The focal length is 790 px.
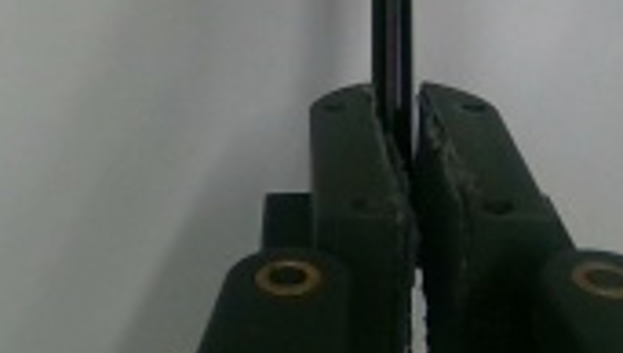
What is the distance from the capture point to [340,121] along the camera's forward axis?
92 millimetres

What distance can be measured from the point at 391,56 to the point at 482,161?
23 millimetres

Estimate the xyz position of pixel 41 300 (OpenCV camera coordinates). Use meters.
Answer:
(-0.044, 0.020, 0.133)

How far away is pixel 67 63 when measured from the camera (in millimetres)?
138

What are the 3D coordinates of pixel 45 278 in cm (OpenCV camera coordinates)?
(-4.4, 1.7, 13.3)

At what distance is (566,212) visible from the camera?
131 millimetres

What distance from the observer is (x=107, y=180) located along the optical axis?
0.443ft

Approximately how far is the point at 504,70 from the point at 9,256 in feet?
0.292

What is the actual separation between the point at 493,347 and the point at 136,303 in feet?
0.239

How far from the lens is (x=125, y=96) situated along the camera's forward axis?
137 millimetres

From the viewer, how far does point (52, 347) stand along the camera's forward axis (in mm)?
132

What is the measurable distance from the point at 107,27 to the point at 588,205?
3.46 inches

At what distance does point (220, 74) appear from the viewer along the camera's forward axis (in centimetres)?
13.7

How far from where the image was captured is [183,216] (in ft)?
0.438

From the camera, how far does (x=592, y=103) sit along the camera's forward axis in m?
0.133

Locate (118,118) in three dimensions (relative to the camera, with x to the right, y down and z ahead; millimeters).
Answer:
(-33, -10, 136)

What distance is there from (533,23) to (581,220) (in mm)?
35

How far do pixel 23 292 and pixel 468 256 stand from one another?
0.086 metres
